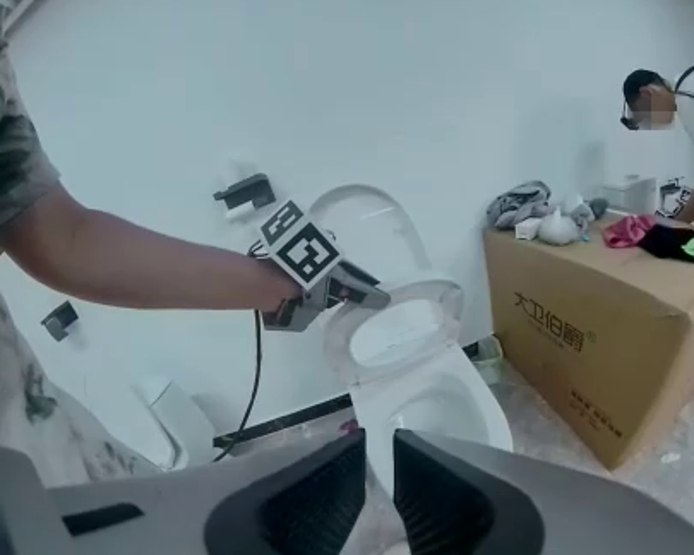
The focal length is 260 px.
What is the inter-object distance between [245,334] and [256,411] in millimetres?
476

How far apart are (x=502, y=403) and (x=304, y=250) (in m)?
1.13

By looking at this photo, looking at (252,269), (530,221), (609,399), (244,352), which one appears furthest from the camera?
(244,352)

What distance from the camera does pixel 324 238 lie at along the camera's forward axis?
299 millimetres

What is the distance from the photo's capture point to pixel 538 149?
93.2cm

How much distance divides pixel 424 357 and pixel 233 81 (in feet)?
3.78

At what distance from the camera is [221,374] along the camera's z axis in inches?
44.97

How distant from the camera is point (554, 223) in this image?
69.8 cm

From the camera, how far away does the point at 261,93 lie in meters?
0.82

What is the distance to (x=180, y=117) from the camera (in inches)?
31.95

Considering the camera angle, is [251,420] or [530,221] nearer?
[530,221]

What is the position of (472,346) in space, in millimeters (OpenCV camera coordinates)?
(656, 359, 1232)

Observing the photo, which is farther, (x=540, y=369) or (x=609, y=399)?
(x=540, y=369)

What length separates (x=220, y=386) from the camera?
1.16 metres

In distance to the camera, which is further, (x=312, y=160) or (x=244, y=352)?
(x=244, y=352)

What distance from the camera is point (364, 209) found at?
0.78 metres

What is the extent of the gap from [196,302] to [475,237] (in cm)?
106.6

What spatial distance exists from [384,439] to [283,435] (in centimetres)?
91.6

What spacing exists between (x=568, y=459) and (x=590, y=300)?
620 millimetres

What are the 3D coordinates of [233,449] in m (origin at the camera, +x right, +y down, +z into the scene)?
(-0.684, 0.975, 1.273)

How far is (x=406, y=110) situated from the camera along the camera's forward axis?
2.857ft

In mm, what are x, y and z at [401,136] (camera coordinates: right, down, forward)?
(192, -528, 900)

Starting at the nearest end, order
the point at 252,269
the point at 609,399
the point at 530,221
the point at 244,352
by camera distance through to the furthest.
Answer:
the point at 252,269 < the point at 609,399 < the point at 530,221 < the point at 244,352
